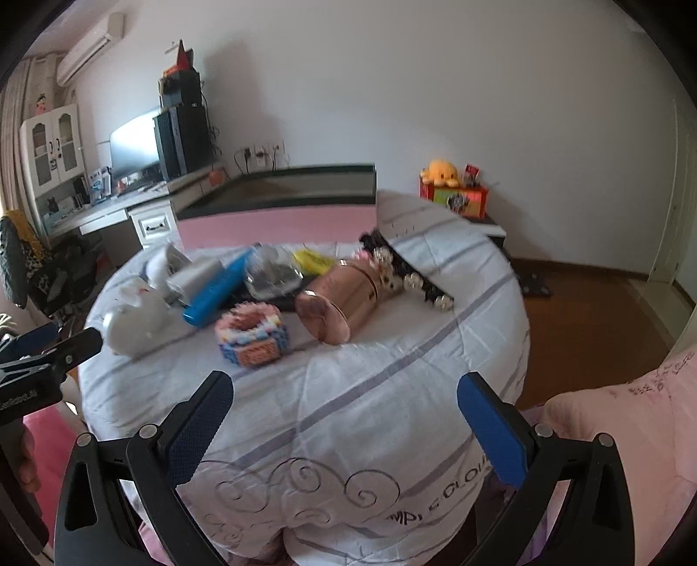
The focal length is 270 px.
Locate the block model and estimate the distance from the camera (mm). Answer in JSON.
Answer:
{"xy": [252, 335], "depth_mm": 170}

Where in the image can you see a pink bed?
(631, 418)

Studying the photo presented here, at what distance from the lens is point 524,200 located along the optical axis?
127.4cm

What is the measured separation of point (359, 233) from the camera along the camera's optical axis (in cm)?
30.8

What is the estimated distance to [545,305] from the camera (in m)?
1.226

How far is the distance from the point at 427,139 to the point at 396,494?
146.3 cm

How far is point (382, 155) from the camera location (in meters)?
1.249

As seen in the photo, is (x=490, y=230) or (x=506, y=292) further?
(x=490, y=230)

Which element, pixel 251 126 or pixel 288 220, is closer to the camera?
pixel 288 220

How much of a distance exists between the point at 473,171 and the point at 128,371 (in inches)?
61.19

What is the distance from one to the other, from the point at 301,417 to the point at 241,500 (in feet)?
0.198

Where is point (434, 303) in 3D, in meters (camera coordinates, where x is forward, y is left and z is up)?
(0.209, -0.074, -0.004)

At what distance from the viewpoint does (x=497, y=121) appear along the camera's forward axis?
3.398 ft

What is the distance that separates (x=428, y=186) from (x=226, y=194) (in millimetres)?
986

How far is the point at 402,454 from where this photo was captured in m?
0.120

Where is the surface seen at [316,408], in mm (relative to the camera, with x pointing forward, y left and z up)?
(144, 15, -63)

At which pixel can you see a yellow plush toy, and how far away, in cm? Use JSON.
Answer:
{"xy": [442, 172], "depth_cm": 110.2}

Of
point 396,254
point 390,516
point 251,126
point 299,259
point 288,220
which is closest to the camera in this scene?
point 390,516

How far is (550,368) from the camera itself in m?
0.905

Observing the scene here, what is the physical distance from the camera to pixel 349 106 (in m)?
1.100
